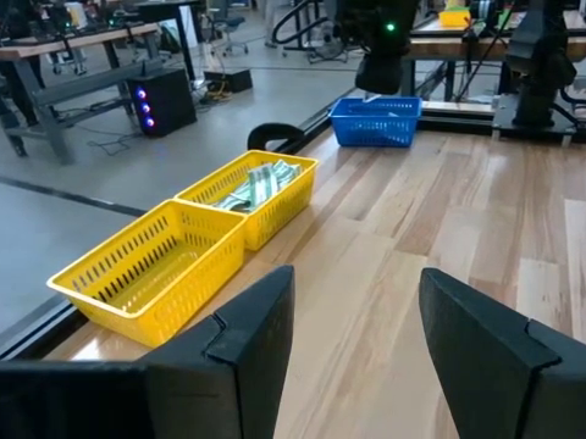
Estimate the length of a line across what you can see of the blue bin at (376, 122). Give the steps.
Real size ≈ 14.0 cm
Opposite edges: (332, 122), (416, 122)
Apparent size = 416 − 332 = 84 px
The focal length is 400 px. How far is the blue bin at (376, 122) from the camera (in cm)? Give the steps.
Distance from the camera = focal length × real size / apparent size = 400 × 14.0 / 84 = 66.7 cm
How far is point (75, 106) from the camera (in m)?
3.492
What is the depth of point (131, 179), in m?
2.703
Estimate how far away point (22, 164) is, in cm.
313.3
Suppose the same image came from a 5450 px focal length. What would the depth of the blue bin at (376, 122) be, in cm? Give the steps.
Distance from the camera = focal length × real size / apparent size = 5450 × 14.0 / 84 = 908.3 cm
